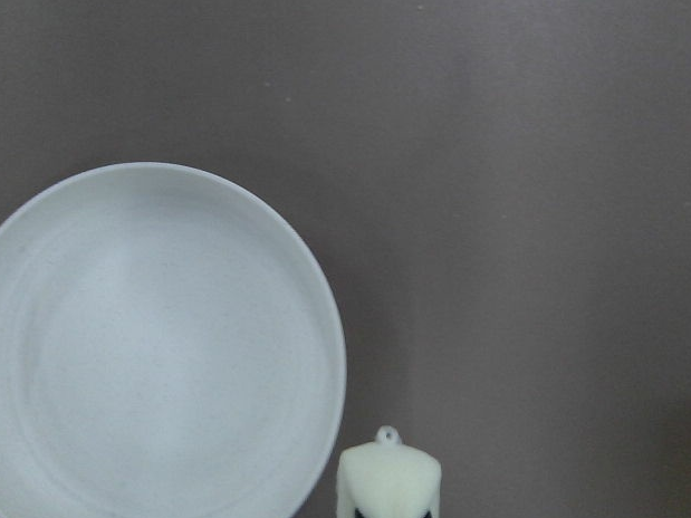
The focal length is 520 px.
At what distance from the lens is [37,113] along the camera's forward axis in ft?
0.946

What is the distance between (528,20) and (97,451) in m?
0.323

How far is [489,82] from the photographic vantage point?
27.6cm

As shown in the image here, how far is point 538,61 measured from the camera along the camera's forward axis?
27.6cm

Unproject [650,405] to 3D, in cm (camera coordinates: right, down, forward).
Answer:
(15.5, 7.5, 26.2)

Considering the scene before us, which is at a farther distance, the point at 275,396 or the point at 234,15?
the point at 234,15

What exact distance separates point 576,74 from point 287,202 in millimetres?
169

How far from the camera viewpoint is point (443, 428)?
0.874 ft

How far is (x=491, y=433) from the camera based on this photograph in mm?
265

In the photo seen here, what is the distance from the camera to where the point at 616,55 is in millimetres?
274

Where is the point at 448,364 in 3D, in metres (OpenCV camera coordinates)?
(0.053, 0.055, 0.268)

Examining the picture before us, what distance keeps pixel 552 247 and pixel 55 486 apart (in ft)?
0.925

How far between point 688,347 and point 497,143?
0.143m

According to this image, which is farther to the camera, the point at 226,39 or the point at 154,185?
the point at 226,39

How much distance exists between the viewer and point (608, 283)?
267mm

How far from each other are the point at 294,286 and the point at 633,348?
177mm

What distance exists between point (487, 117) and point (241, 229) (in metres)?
0.143

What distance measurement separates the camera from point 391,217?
0.900ft

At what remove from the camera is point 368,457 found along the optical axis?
0.133 metres

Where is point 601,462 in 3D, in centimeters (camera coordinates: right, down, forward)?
(13.0, 10.3, 26.1)
